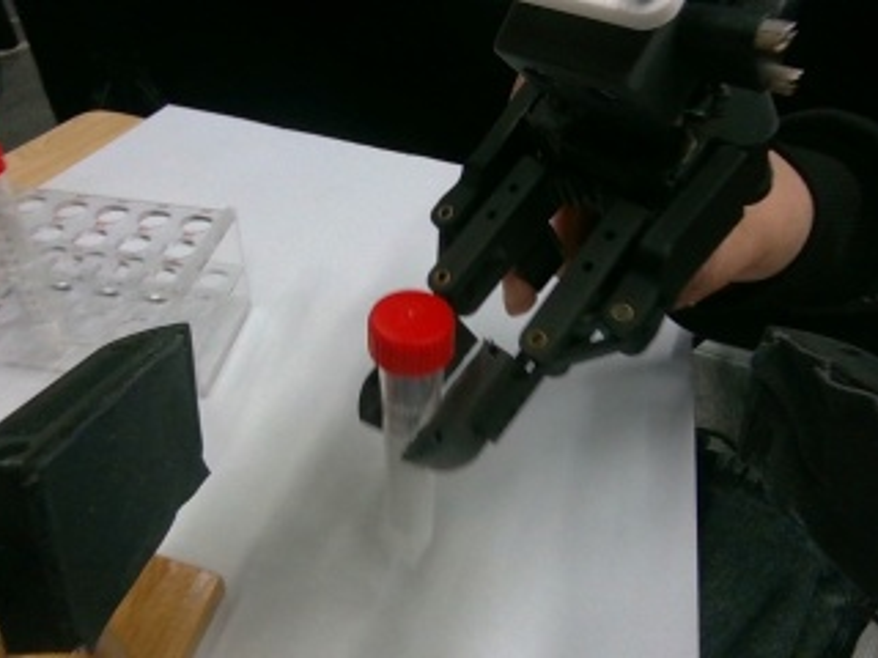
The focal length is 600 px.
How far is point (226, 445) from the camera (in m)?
0.305
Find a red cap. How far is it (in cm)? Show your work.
Pixel: (412, 316)
Endpoints: (369, 333), (454, 333)
Size in pixels = 454 - 369 = 85 px
Actual size ≈ 2.0 cm
Distance = focal length * actual size / size in pixels = 600 * 2.0 / 85 = 14.1 cm
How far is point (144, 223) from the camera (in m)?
0.322
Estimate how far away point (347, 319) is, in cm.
37.9
